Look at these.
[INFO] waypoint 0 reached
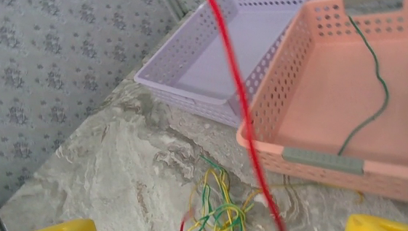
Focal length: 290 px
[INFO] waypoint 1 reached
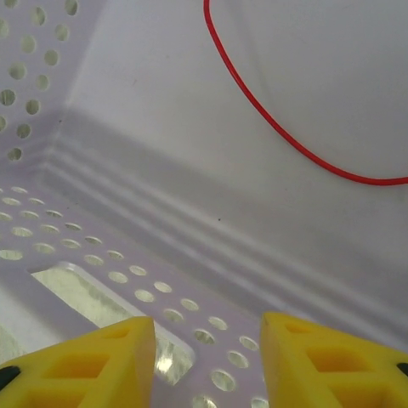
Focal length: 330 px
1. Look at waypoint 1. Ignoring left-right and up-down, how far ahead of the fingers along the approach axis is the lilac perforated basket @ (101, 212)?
10 centimeters
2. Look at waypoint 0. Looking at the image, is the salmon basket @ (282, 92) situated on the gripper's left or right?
Right
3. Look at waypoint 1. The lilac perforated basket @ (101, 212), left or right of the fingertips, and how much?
Left: 6 centimeters
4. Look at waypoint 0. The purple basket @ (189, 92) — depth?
44 centimeters
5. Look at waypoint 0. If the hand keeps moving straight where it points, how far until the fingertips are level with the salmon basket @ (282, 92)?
33 centimeters
